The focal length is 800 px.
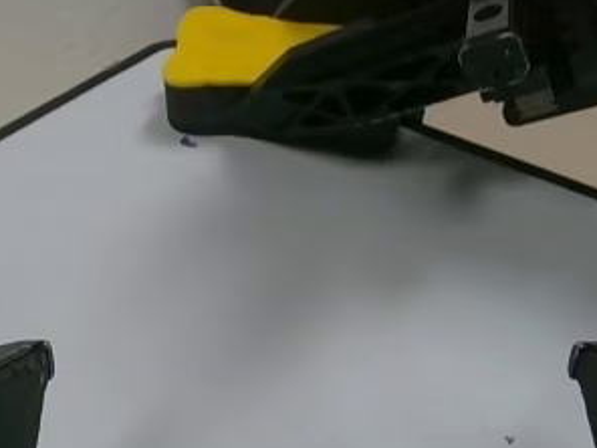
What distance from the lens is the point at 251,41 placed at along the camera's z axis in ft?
0.769

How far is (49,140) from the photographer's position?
22.6 cm

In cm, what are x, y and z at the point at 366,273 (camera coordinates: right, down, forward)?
(1.7, 1.3, 20.6)

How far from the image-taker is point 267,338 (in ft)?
0.606

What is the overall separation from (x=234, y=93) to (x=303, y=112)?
0.021 meters

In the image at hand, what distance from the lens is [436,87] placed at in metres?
0.203

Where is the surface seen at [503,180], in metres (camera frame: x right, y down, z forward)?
(0.059, -0.012, 0.238)

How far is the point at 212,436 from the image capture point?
16.1 cm

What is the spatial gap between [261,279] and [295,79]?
0.053m

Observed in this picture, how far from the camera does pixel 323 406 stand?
0.171m

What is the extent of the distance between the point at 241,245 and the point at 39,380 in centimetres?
11.2

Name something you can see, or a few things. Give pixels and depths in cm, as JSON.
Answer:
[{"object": "eraser", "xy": [234, 53], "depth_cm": 23.2}]

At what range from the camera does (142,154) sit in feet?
0.749

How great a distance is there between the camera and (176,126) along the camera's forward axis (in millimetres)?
237
